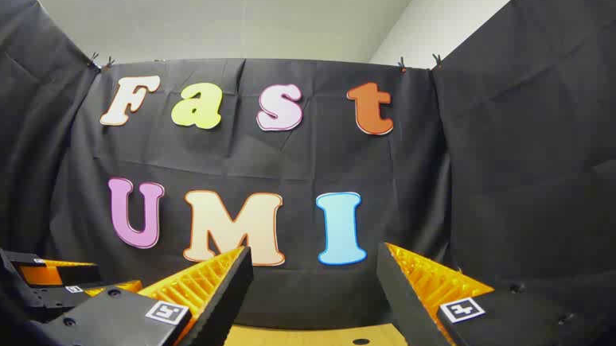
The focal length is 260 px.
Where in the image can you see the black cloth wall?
(563, 144)

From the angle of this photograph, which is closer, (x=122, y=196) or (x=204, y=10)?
(x=122, y=196)

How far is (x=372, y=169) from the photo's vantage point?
3.210ft

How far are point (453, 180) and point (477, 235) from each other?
11.89 inches

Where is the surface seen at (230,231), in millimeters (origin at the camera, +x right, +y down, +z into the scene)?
(-271, 239, 855)

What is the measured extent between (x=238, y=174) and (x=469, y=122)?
97.0 cm

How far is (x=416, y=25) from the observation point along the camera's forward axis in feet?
5.48

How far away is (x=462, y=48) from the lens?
0.92 meters

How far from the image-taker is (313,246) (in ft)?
2.85

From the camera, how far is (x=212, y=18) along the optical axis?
2058 mm

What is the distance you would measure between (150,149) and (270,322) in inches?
35.33

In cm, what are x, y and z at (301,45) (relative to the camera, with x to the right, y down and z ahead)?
(-8.9, -162.0, 255.9)

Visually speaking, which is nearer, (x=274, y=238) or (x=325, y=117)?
(x=274, y=238)

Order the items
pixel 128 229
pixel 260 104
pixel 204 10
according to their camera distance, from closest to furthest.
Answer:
1. pixel 128 229
2. pixel 260 104
3. pixel 204 10

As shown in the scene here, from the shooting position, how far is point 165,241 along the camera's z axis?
2.674ft

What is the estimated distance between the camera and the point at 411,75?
1.15 metres

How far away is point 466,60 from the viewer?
35.56 inches

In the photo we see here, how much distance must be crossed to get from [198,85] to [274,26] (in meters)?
1.73
